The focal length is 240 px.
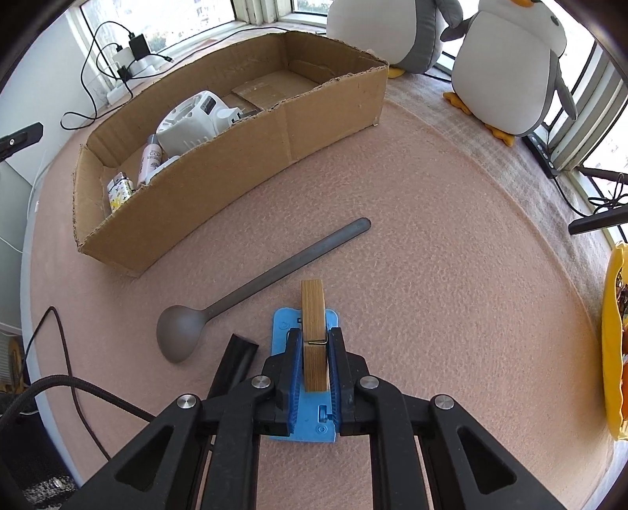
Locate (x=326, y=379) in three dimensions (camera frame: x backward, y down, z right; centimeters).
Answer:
(-11.0, 6.2, 0.6)

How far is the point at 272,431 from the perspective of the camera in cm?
5.8

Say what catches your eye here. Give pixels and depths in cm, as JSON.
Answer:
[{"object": "cardboard box", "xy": [274, 133], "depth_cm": 13.6}, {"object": "wooden clothespin", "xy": [314, 334], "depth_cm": 11.2}, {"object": "blue plate", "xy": [306, 412], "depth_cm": 10.8}]

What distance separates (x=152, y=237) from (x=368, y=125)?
0.194m

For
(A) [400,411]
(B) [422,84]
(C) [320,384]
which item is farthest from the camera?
(B) [422,84]

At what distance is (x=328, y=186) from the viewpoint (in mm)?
170

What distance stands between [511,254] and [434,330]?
3.78 inches

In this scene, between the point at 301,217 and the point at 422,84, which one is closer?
the point at 301,217

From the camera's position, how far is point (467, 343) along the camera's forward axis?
0.404ft

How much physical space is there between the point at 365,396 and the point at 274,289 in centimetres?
8.9

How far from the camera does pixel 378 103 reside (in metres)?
0.169

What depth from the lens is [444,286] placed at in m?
0.138

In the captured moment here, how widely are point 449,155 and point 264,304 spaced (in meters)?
0.197

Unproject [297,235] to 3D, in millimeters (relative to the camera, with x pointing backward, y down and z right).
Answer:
(-156, -13, -10)

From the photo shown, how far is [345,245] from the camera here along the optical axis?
0.497 ft

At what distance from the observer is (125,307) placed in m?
0.142

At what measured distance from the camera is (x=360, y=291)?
0.460ft

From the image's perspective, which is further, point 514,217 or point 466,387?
point 514,217
